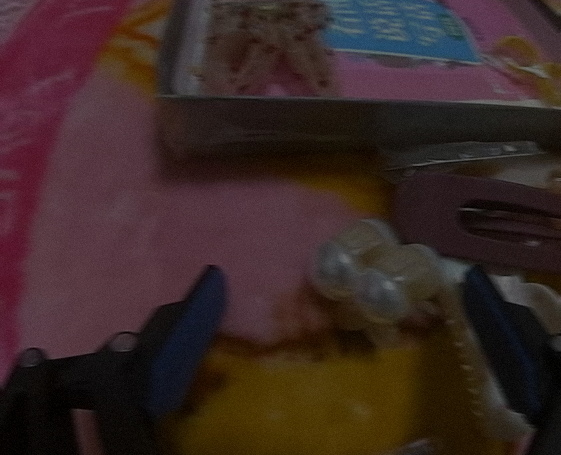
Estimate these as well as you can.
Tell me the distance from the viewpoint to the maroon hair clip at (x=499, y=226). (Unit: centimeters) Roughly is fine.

About 12 cm.

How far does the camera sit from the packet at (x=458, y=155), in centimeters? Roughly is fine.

About 16 cm.

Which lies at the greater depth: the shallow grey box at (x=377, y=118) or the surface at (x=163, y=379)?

The shallow grey box at (x=377, y=118).

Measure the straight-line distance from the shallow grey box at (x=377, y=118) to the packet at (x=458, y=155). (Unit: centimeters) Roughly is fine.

About 5 cm.

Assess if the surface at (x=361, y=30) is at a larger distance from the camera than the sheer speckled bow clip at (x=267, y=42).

Yes.

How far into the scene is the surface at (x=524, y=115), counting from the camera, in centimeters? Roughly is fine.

About 14 cm.

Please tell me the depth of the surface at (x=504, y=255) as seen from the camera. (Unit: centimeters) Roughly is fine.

About 11 cm.

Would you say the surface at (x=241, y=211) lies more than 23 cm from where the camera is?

No.

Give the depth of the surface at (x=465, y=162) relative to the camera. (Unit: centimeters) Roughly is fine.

About 15 cm.

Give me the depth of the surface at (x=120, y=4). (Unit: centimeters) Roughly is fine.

About 22 cm.

